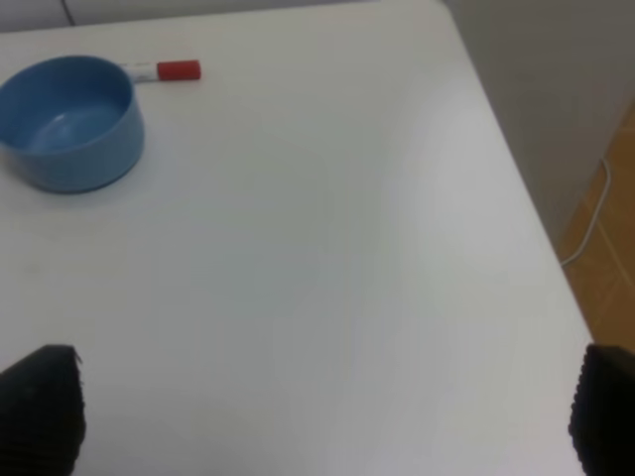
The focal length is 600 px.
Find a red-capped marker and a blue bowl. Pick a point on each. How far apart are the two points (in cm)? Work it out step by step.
Red-capped marker: at (169, 69), depth ~ 57.0 cm
Blue bowl: at (71, 121), depth ~ 53.9 cm
Difference across the image ~ 9.5 cm
Depth difference = 57.0 - 53.9 = 3.1 cm
Total distance = sqrt(difference across the image**2 + depth difference**2) = sqrt(9.5**2 + 3.1**2) = 10.0 cm
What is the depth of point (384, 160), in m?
0.517
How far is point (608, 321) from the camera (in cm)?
139.2
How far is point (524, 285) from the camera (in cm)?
44.1
